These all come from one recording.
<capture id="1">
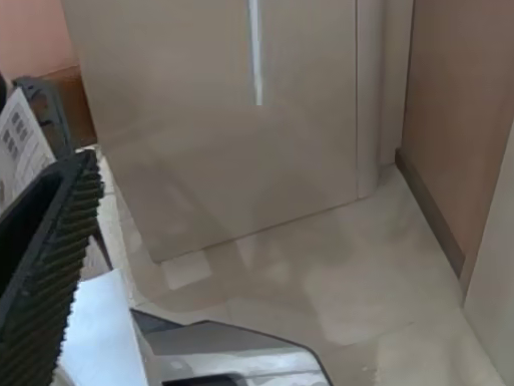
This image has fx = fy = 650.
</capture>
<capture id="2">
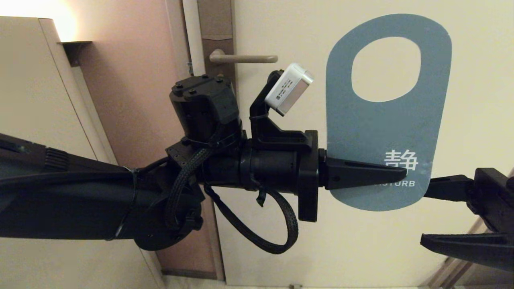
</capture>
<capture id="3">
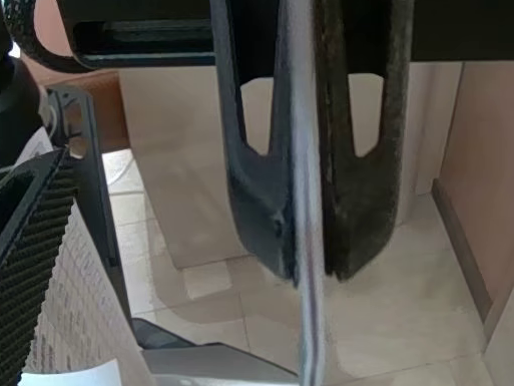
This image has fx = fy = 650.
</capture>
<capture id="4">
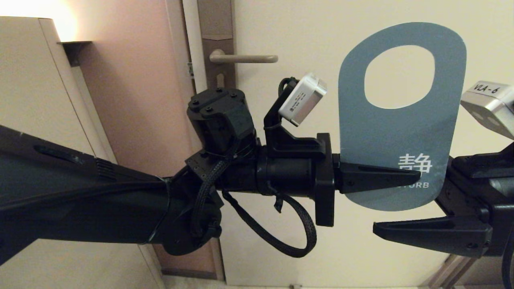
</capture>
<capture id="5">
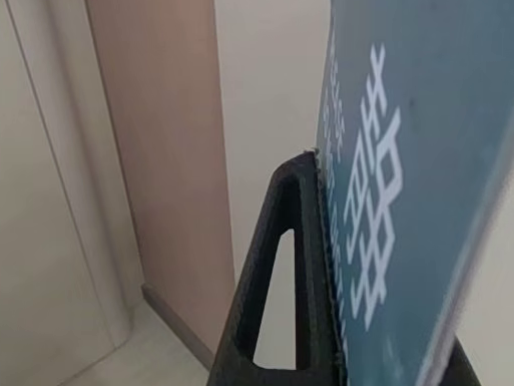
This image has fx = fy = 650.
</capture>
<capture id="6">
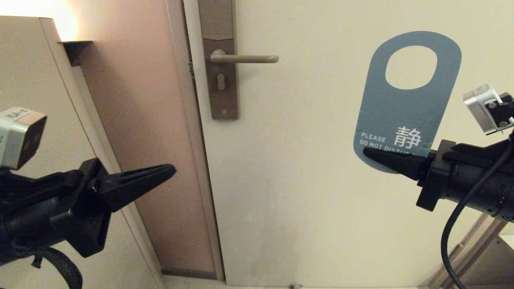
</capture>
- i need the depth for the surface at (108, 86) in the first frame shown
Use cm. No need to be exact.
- 87 cm
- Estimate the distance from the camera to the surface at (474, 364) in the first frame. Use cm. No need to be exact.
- 99 cm
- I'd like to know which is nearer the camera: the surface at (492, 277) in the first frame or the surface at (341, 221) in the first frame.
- The surface at (492, 277) in the first frame
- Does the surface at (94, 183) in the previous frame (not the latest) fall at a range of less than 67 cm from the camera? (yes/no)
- No
